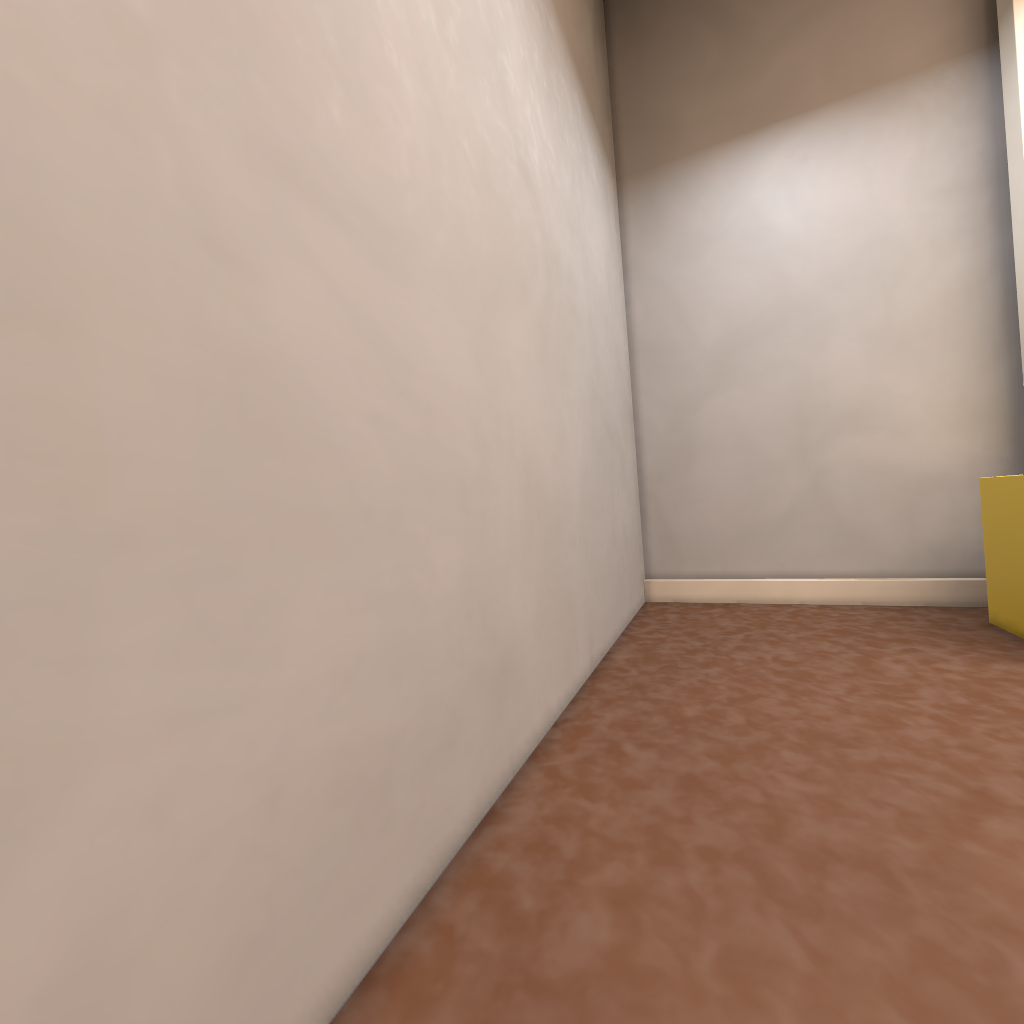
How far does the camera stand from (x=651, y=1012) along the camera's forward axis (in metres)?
0.38

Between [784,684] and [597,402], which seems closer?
[784,684]

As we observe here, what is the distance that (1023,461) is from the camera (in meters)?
1.48

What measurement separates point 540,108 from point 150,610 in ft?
4.33

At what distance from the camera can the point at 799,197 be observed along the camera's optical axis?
5.591 feet

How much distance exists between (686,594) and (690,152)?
1.77m

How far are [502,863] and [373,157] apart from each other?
0.84 meters

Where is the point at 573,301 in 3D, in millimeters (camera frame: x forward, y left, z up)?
(1239, -165, 564)

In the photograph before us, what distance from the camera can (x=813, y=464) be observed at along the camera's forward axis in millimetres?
1714

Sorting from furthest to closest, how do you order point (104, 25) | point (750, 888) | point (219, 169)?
point (750, 888), point (219, 169), point (104, 25)

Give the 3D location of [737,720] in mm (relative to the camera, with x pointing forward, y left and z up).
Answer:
(869, -423, -391)

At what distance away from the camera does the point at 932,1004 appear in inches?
14.75

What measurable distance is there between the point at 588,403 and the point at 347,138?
3.013ft

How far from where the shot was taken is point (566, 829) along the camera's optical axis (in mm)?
609

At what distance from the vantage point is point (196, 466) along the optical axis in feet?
1.06

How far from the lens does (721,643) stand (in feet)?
4.35

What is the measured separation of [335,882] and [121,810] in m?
0.22

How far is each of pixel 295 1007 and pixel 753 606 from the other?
5.708 feet

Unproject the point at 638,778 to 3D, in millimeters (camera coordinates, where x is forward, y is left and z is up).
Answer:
(709, -194, -409)

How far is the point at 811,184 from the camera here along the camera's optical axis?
1688 mm

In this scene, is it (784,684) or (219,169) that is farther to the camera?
(784,684)

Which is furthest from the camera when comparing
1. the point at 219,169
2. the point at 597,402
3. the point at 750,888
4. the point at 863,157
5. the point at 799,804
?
the point at 863,157

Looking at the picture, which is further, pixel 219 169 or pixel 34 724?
pixel 219 169
